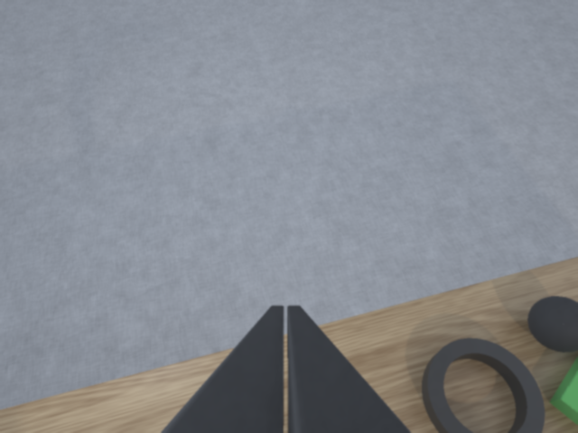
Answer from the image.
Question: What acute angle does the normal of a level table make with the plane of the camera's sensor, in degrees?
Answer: About 56°

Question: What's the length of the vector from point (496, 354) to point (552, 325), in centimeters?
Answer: About 6.1 centimetres

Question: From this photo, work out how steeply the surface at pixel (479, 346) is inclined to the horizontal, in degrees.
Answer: About 0°

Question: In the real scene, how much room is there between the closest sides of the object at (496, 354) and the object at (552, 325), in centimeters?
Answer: About 3.3 centimetres

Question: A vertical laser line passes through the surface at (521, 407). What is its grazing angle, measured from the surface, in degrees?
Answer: About 0°

